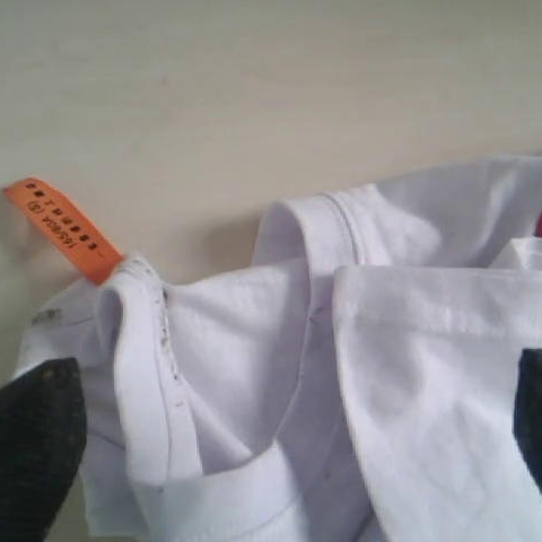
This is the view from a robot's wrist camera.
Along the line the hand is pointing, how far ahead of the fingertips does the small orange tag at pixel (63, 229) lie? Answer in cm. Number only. 8.3
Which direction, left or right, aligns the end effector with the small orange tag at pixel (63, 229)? left
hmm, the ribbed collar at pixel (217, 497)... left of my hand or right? left
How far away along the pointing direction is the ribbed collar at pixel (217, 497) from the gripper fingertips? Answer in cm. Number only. 2.0
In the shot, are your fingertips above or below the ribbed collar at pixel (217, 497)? above
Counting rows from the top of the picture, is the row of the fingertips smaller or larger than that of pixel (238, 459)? smaller
